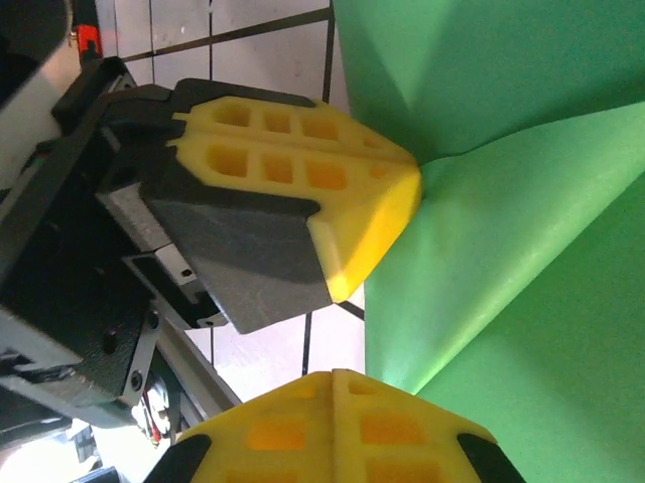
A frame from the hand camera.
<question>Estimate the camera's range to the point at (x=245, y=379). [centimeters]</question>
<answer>It's about 23.0 cm away.</answer>
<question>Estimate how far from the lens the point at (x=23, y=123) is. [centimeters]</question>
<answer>About 9.9 cm.</answer>
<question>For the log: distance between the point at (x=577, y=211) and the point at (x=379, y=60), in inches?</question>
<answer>Roughly 2.8 in in a straight line.</answer>
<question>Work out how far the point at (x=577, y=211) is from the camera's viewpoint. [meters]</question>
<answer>That's 0.082 m.</answer>
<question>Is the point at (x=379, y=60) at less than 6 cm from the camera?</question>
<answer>no</answer>
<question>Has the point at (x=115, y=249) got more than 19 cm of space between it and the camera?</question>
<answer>no</answer>
